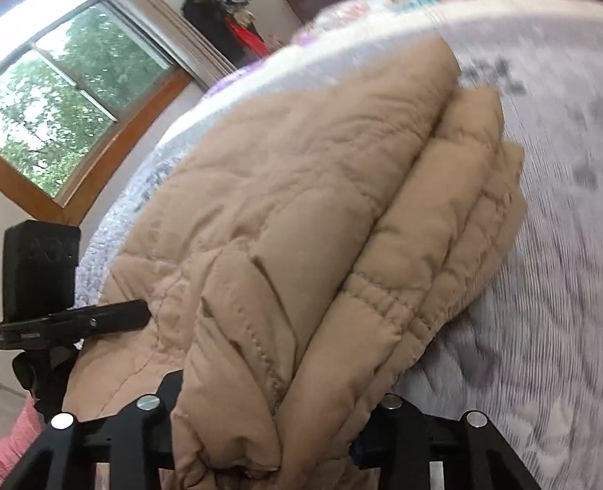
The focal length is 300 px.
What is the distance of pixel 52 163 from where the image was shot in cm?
119.5

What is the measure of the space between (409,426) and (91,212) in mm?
1708

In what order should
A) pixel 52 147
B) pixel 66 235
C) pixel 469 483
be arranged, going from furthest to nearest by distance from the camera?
pixel 52 147, pixel 66 235, pixel 469 483

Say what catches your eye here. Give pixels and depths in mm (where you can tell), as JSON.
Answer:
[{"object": "bedspread", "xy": [561, 277]}, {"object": "tripod", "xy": [39, 273], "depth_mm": 153}, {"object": "jacket", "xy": [317, 238], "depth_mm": 86}]

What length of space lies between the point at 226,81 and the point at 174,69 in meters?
0.978

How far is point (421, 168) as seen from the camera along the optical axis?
9.9cm

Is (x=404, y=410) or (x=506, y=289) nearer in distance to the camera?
(x=404, y=410)

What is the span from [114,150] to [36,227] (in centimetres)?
164.5

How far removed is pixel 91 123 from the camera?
4.511ft

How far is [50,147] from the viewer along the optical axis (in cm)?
117.7

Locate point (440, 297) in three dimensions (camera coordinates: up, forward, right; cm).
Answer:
(-1.7, 9.3, 4.8)

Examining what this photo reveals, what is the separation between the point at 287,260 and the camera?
0.278 ft

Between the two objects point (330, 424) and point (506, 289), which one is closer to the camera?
point (330, 424)

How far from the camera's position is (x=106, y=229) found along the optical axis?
2.236 feet

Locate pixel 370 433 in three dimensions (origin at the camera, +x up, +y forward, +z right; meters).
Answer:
(-0.054, 0.073, 0.022)

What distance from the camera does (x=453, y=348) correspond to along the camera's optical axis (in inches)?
5.60

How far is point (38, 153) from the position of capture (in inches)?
43.77

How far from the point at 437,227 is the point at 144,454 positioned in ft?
0.338
